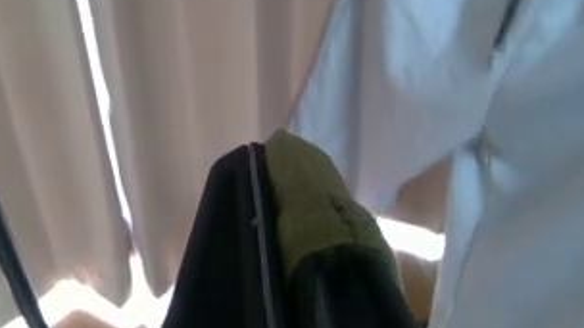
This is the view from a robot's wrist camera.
Does the spot at 385,93 appear deeper in the image than the spot at 189,196?
no
Does the spot at 269,171 appear deeper in the image than the spot at 431,85?
no
Does the spot at 527,37 appear deeper in the image than the spot at 506,167?
no
Work out how far the spot at 385,93 is from the spot at 269,171. Use cm.
56.8 cm
Give the depth of the spot at 519,137 relative to the camera. Use cm.
54.6 cm
Say how far the spot at 506,167 is from the spot at 519,137. Use cm.
5.2 cm
how far the spot at 431,85 from the spot at 189,196
Use cm.
50.2 cm
